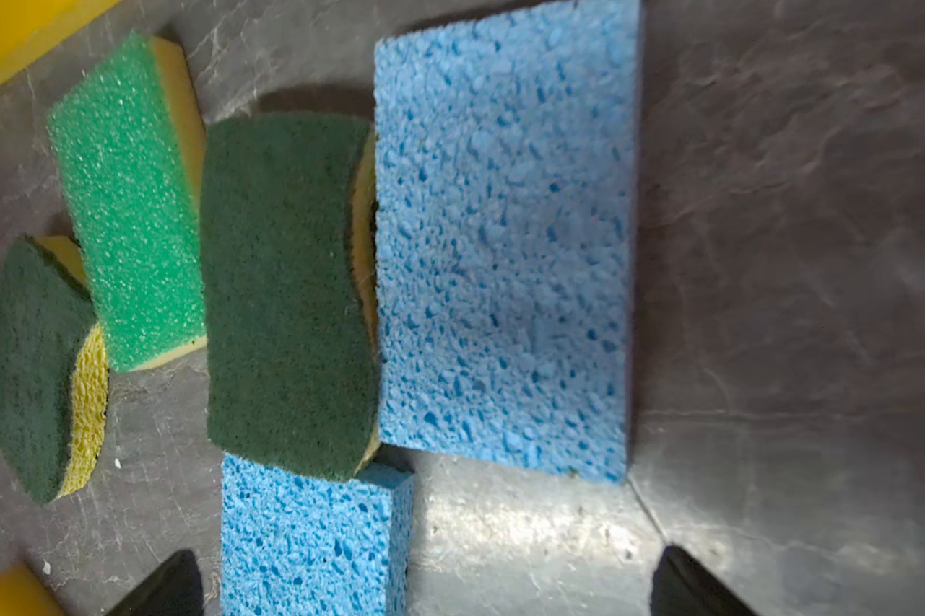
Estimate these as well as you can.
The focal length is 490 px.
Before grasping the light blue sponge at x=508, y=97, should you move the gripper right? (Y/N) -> Y
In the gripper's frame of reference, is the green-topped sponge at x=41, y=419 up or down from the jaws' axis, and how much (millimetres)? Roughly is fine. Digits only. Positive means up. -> -64
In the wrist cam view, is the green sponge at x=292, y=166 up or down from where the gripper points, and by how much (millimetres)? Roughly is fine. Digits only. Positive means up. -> 54
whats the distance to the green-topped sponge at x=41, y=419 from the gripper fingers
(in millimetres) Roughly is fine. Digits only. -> 228
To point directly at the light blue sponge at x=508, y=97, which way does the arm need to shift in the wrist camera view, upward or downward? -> up
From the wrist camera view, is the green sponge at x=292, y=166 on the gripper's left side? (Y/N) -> Y
